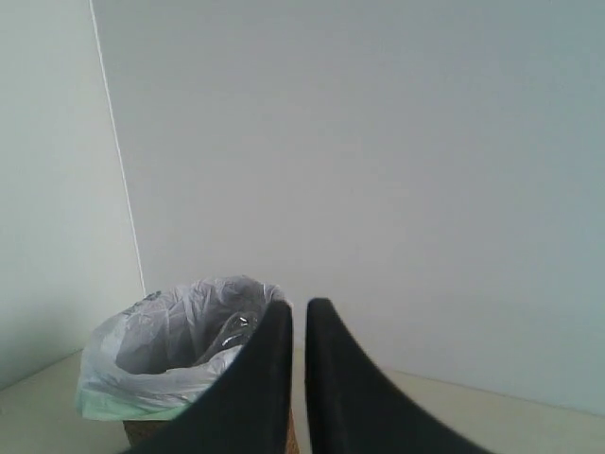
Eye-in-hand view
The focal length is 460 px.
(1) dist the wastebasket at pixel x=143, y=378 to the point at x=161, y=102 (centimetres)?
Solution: Approx. 69.8 cm
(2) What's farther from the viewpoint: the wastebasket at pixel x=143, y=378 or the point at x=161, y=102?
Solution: The point at x=161, y=102
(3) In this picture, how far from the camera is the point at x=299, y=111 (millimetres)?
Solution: Approx. 843 mm
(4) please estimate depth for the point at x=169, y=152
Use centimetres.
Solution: Approx. 106.3 cm
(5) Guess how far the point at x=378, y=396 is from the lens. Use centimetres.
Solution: Approx. 7.4 cm
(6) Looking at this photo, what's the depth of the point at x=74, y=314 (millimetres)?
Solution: Approx. 1115 mm
